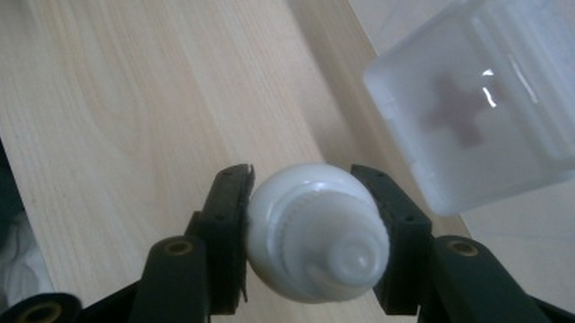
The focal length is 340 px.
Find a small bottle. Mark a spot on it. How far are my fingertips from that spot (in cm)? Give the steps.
Where the fingertips would meet: at (294, 188), depth ~ 11.2 cm
Small bottle: at (317, 233), depth ~ 7.1 cm
Forward = object depth - fingertip depth = 7.1 - 11.2 = -4.1 cm
Right of the fingertips ~ 0.2 cm
Down from the fingertips ~ 0.7 cm
Straight-line distance = sqrt(forward**2 + right**2 + down**2) = sqrt((-4.1)**2 + 0.2**2 + 0.7**2) = 4.2 cm
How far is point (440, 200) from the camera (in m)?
0.13
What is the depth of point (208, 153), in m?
0.19
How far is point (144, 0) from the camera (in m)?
0.20
